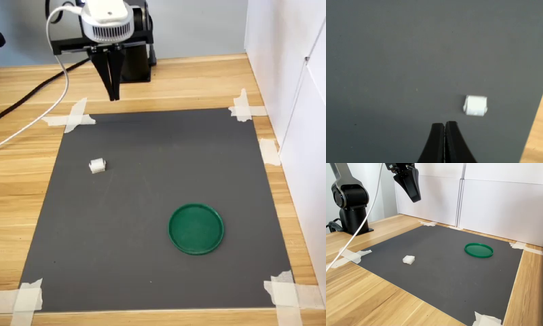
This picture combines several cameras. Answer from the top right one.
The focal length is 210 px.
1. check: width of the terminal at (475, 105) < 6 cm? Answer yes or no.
Yes.
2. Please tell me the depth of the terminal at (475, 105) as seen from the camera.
Its depth is about 0.265 m.
